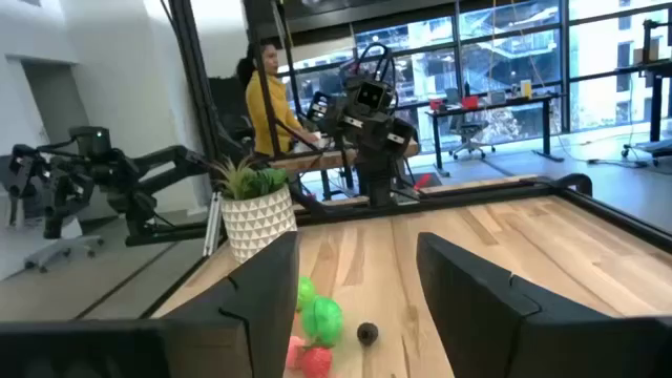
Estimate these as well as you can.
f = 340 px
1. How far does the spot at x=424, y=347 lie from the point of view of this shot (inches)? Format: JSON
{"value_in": 14.1}
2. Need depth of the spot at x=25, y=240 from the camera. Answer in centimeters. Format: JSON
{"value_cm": 312.7}
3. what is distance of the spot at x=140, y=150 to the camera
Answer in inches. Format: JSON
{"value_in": 146.4}
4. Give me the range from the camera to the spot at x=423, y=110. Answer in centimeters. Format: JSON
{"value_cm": 397.1}
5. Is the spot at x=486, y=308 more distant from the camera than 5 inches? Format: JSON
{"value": false}
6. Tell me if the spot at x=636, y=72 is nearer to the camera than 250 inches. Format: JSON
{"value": true}
